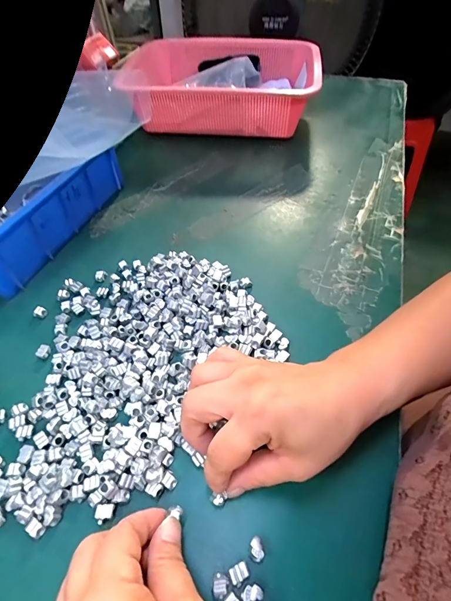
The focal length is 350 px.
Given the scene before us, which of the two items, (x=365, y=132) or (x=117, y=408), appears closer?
(x=117, y=408)

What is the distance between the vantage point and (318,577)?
8.32 inches

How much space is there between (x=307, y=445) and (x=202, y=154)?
1.463 feet

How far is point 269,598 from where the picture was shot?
0.20 meters

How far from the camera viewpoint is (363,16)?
62.2 cm

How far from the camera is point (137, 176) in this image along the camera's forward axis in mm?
491

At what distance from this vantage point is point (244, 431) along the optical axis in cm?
20.0

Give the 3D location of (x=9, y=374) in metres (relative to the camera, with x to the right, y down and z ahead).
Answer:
(-0.188, 0.065, 0.302)

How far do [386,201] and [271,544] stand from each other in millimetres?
398

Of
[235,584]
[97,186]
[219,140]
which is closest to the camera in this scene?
[235,584]

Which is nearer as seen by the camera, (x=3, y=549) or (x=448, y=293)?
(x=3, y=549)

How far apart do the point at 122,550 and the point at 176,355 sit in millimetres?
151

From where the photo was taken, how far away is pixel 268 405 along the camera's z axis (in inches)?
7.89

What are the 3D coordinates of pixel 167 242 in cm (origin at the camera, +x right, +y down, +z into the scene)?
(-6.8, -6.8, 40.4)

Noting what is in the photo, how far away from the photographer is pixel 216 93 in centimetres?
47.4

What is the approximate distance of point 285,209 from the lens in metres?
0.43

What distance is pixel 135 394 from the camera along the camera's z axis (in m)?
0.27

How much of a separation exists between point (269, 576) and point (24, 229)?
0.35 metres

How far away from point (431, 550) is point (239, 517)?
0.11 meters

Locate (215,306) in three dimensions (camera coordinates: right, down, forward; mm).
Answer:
(-9, 6, 327)

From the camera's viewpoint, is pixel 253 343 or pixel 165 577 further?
pixel 253 343

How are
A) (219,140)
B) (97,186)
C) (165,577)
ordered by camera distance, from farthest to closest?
(219,140), (97,186), (165,577)

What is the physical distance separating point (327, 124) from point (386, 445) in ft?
1.64
